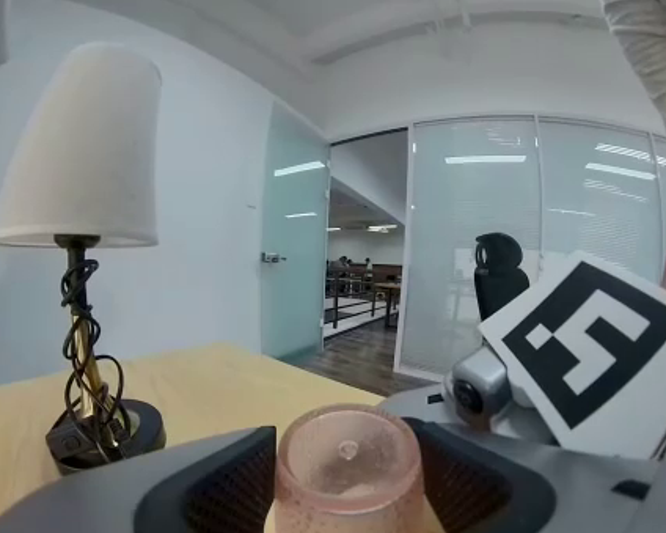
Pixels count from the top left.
(1) Looking at this photo, is the surface at (484, 214) or the surface at (366, 428) farther from where the picture was taken?
Solution: surface at (484, 214)
(2) How far does the surface at (406, 327) lie from the point of view of this shot (centimetres)? Round it. Number only.
Solution: 207
(3) What is the distance between the camera and the surface at (511, 158) (centimetres)? Round it. Number only.
Solution: 165
(4) Tell me the distance from the viewpoint to the surface at (253, 371). Use centimetres. Round it. Number only.
Solution: 40
(5) the camera and the surface at (344, 172) less than 100 centimetres apart? Return a boolean.
Solution: false
